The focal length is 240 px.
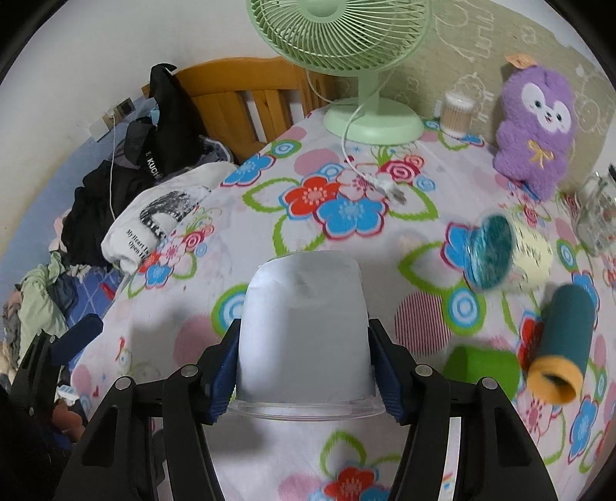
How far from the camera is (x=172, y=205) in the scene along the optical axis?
438mm

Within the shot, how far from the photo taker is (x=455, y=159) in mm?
276

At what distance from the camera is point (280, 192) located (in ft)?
0.91

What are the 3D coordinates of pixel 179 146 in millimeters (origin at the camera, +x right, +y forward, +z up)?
(-430, 649, 399)

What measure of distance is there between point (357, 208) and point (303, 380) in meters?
0.20

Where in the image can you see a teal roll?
(566,343)

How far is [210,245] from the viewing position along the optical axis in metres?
0.25

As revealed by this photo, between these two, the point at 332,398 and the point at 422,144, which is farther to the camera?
the point at 422,144

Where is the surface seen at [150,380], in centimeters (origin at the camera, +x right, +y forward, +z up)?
(-15.5, 17.8, -11.6)

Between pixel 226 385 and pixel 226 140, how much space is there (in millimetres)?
863

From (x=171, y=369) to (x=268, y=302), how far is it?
0.542ft

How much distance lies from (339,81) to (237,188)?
1.113 ft

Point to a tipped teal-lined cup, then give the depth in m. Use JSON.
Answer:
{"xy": [497, 247], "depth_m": 0.170}

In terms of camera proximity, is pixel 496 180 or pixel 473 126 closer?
pixel 496 180

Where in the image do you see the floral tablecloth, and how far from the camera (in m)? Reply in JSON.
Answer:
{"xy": [347, 216], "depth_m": 0.244}

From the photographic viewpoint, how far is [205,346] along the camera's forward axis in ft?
0.63

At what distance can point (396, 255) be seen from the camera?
212 millimetres

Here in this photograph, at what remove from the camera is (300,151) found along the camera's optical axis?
31.9cm

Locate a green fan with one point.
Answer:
(347, 39)

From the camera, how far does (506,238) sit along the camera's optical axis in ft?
0.50

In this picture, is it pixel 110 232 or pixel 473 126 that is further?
pixel 110 232
